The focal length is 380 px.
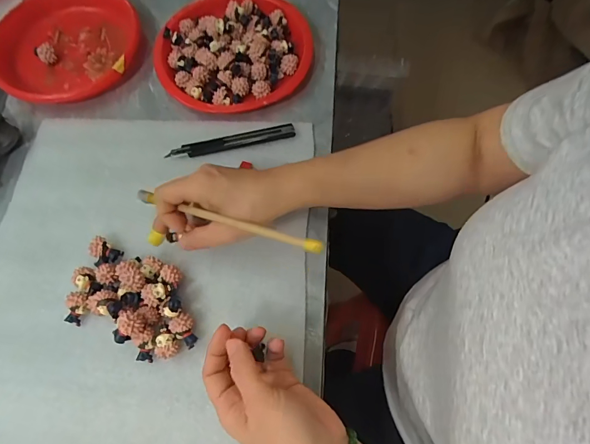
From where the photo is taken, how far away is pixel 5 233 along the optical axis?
0.368m

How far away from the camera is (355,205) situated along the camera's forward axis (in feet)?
1.174

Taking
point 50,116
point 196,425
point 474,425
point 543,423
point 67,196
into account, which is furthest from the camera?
point 50,116

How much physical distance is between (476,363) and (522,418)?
4.1 cm

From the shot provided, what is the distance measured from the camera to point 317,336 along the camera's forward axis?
338mm

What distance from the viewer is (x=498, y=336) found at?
238mm

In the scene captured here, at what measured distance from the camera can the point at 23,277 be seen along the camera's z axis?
355 mm

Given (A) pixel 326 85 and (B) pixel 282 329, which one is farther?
(A) pixel 326 85

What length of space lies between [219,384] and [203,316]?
0.082m

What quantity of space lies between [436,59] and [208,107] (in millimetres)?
1283

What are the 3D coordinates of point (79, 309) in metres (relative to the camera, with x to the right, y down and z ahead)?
(-0.197, 0.080, 0.328)

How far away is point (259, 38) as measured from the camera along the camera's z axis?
443 millimetres

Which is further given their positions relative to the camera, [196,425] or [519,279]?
[196,425]

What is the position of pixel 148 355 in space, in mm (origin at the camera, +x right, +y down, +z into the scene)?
(-129, 117, 317)

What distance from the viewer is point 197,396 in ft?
1.022

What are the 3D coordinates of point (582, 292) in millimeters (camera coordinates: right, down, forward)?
(147, 37, 200)

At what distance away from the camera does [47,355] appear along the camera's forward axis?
325 mm

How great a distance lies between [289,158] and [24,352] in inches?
12.50

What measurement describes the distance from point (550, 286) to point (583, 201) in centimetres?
4.9

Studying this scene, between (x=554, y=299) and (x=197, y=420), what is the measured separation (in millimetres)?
272

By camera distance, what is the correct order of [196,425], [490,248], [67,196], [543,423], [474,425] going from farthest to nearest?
[67,196] → [196,425] → [490,248] → [474,425] → [543,423]

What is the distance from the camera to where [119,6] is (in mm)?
473
